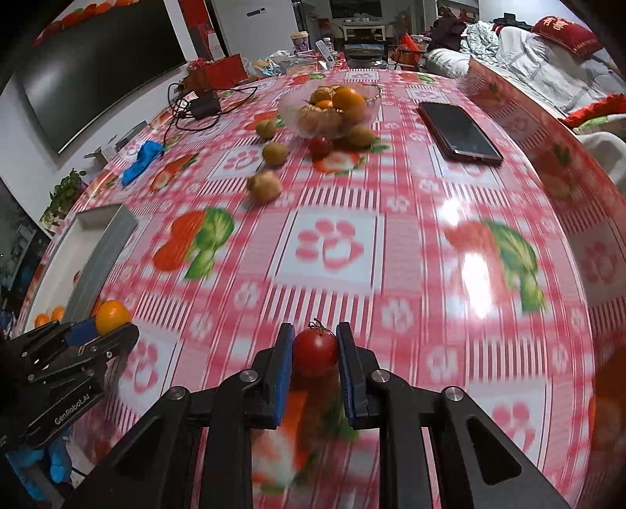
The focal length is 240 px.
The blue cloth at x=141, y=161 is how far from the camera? 33.4 cm
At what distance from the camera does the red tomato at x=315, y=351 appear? 10.3 cm
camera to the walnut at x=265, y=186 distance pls 18.9 cm
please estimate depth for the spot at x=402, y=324 13.1 cm
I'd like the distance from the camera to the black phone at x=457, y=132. 21.8 cm
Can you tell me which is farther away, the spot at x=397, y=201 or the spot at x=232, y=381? the spot at x=397, y=201
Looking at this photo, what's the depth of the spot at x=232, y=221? 19.9 cm
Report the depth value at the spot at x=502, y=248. 14.2 cm
